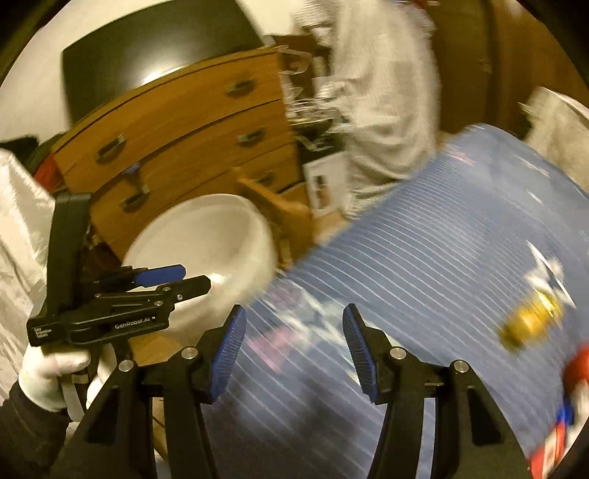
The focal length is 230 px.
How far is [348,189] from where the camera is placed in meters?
1.038

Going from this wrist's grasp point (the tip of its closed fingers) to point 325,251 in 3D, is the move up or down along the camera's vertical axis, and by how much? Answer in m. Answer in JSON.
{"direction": "up", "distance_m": 0.040}

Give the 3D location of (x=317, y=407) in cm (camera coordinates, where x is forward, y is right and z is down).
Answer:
(16.1, 2.0, 13.1)

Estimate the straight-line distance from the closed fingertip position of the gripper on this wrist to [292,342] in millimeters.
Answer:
86

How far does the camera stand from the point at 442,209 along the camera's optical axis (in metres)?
0.310

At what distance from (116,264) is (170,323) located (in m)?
0.648

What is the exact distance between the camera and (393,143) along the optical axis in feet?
3.208

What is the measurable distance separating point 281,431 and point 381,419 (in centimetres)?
8.6

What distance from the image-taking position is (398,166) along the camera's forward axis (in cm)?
105.7

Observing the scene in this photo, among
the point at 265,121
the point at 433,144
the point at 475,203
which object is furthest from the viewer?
the point at 433,144

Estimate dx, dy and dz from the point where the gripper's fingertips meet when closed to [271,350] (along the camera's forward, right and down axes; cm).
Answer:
(6.9, -2.3, 5.3)

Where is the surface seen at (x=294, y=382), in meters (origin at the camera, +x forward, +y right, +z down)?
(0.178, 0.000, 0.113)

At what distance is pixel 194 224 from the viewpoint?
39.3cm

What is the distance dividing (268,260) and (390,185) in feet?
3.394

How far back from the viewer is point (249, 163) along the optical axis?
728 millimetres

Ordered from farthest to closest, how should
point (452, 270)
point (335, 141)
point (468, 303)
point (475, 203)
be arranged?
point (335, 141) > point (475, 203) > point (452, 270) > point (468, 303)

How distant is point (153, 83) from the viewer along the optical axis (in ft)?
1.245

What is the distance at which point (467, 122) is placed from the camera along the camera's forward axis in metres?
1.477

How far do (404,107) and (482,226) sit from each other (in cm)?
104.4

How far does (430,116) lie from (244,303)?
5.336 ft

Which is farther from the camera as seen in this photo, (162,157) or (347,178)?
(347,178)

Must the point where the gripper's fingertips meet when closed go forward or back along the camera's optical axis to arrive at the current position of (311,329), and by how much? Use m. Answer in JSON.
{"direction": "forward", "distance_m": 0.080}

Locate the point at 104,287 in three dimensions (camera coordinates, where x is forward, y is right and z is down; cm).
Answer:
(15.2, -17.5, 3.1)

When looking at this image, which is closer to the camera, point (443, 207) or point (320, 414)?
point (320, 414)

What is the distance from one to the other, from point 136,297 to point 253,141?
68.9 cm

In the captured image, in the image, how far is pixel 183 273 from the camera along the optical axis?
0.742 feet

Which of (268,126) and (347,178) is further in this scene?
(347,178)
